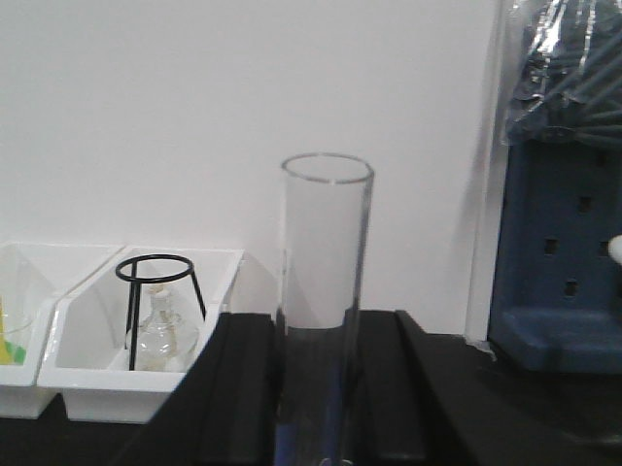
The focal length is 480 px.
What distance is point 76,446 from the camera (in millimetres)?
443

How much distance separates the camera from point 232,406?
3.12 inches

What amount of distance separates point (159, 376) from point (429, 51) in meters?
0.477

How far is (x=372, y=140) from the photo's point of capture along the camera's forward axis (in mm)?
623

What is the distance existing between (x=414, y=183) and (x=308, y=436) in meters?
0.561

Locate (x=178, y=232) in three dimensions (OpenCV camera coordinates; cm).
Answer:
(-17.9, 1.7, 65.3)

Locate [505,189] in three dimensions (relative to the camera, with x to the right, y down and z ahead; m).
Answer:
(0.251, -0.039, 0.623)

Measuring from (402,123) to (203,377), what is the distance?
1.869 feet

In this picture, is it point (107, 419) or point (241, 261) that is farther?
point (241, 261)

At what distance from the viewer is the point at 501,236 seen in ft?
2.079

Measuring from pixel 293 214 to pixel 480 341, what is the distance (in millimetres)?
633

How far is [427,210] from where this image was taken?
64.6 cm

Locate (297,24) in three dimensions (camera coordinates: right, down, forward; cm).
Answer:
(-1.5, -23.8, 58.9)

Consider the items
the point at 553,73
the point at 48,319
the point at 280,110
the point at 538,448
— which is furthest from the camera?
the point at 280,110

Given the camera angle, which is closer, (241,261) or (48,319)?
(48,319)

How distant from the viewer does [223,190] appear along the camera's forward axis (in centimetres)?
63.9

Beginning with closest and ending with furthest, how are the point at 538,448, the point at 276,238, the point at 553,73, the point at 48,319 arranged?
the point at 538,448 < the point at 48,319 < the point at 553,73 < the point at 276,238

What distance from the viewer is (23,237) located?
655 mm

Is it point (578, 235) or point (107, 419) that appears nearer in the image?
point (107, 419)

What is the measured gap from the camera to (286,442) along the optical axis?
101mm

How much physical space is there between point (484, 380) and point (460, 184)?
0.802ft

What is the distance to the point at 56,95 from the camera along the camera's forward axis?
608mm

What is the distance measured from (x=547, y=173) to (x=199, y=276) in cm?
46.3
